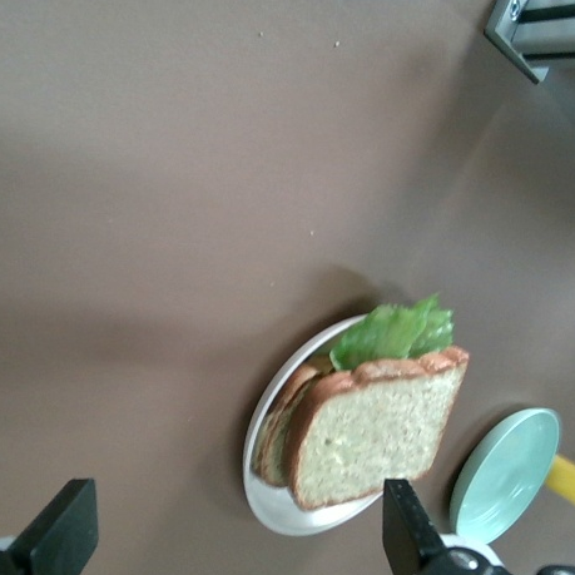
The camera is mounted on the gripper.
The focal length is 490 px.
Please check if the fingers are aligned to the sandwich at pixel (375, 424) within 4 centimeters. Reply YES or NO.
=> NO
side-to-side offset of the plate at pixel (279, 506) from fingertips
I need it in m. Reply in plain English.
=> The off-center distance of the plate at pixel (279, 506) from the gripper centerline is 0.016 meters right.
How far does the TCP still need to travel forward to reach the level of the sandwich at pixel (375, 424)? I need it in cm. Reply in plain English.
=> The forward offset of the sandwich at pixel (375, 424) from the gripper's fingertips along the tool axis is 18.1 centimeters.
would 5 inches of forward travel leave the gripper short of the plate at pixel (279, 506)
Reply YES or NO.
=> YES
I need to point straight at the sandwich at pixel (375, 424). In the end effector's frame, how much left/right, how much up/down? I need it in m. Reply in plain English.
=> To line the gripper up with the sandwich at pixel (375, 424) in its own frame, it should move 0.084 meters right and 0.039 meters down.
